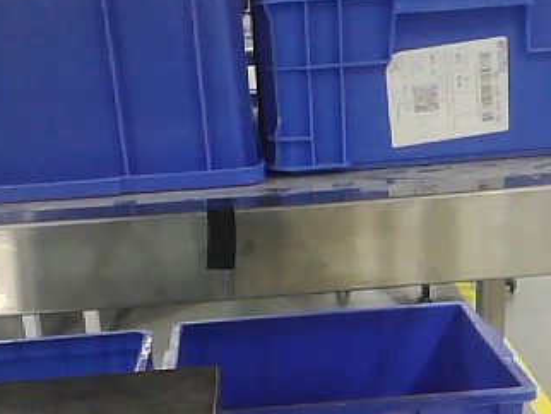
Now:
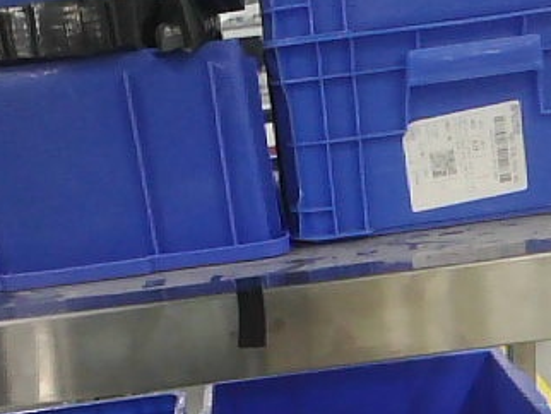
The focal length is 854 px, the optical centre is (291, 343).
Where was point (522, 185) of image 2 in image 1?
[504, 126]
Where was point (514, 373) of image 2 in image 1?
[482, 327]
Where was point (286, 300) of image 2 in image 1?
[258, 222]
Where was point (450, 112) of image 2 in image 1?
[436, 44]
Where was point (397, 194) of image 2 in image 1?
[378, 127]
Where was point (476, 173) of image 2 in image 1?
[458, 110]
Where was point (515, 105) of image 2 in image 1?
[502, 41]
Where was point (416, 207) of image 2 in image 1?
[396, 143]
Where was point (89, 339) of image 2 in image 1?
[54, 251]
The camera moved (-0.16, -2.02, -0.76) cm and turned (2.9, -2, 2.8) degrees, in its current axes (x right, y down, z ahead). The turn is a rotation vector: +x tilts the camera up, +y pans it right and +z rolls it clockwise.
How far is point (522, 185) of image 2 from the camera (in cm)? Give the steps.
Same point in image 1: (504, 126)
Lens distortion: small
Without the rotation = (504, 126) rotated by (-2.9, 2, -2.8) degrees = (523, 159)
Parallax in y = 159 − 185 = -26 px
Pixels from centre = 159 − 343 = -184 px
Depth = (focal length × move down − pixels from centre × move ahead) / parallax = (854 × (-2.02) − (-184) × (-0.76)) / (-26) = (-1725.08 − 139.84) / (-26) = -1864.92 / (-26) = 71.7 cm
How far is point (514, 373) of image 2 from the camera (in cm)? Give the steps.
Same point in image 1: (482, 327)
Lens distortion: small
Without the rotation = (482, 327) rotated by (-2.9, 2, -2.8) degrees = (514, 360)
Parallax in y = 360 − 373 = -13 px
Pixels from centre = 360 − 343 = 17 px
Depth = (focal length × move down − pixels from centre × move ahead) / parallax = (854 × (-2.02) − 17 × (-0.76)) / (-13) = (-1725.08 − (-12.92)) / (-13) = -1712.16 / (-13) = 131.7 cm
